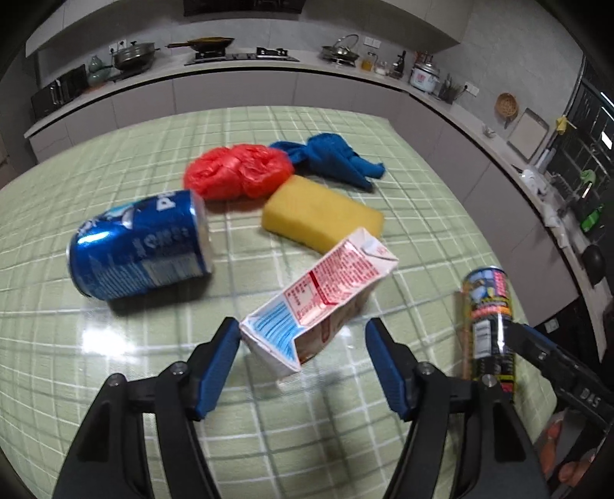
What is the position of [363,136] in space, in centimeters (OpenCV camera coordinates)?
(11.4, -22.3, 36.5)

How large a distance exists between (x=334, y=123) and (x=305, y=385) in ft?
1.376

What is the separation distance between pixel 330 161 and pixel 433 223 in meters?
0.150

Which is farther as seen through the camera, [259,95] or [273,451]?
[259,95]

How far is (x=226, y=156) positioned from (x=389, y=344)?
207 mm

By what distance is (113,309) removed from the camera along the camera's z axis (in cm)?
14.6

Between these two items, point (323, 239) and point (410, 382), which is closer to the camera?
point (410, 382)

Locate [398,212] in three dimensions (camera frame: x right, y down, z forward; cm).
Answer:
(11.9, -5.9, 25.9)

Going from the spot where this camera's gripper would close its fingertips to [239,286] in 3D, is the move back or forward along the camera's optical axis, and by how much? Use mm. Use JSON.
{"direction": "forward", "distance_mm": 48}

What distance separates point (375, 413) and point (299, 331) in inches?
3.73

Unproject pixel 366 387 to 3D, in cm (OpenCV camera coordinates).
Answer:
(4.8, 9.1, 14.8)

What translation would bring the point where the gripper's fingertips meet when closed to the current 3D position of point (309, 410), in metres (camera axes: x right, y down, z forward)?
(0.007, 0.065, 0.004)

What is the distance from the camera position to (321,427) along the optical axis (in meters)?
0.129

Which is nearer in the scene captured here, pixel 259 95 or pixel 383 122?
pixel 383 122

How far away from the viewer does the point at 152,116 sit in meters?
1.076

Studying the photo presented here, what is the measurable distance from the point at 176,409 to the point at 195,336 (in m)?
0.105

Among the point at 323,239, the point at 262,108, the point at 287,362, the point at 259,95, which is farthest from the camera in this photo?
the point at 259,95

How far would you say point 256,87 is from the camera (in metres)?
1.160

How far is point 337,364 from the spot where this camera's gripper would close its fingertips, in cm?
5.4

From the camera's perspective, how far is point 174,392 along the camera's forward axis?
60 millimetres

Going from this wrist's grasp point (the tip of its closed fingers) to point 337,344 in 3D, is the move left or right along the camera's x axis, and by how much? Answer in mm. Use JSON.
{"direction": "right", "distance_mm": 29}

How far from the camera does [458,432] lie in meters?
0.126

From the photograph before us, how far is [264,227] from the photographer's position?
209mm

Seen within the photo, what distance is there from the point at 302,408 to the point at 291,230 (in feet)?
0.462

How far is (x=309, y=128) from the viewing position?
1.145 feet

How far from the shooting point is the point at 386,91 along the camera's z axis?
133.6 centimetres

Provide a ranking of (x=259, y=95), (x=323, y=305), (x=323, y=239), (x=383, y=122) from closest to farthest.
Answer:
(x=323, y=305), (x=323, y=239), (x=383, y=122), (x=259, y=95)
